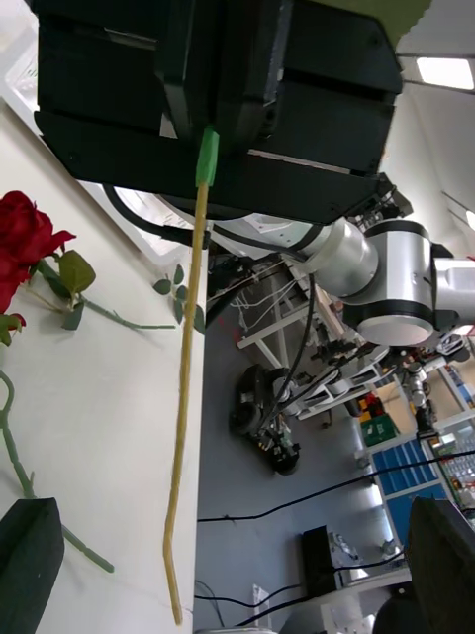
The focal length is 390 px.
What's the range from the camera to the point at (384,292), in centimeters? Around 40.8 cm
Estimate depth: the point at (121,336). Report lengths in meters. Around 0.536 m
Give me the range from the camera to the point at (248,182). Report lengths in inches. Around 5.1 in
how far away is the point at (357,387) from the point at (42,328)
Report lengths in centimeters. Around 251.8 cm
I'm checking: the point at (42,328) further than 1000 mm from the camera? No
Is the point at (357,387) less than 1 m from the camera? No
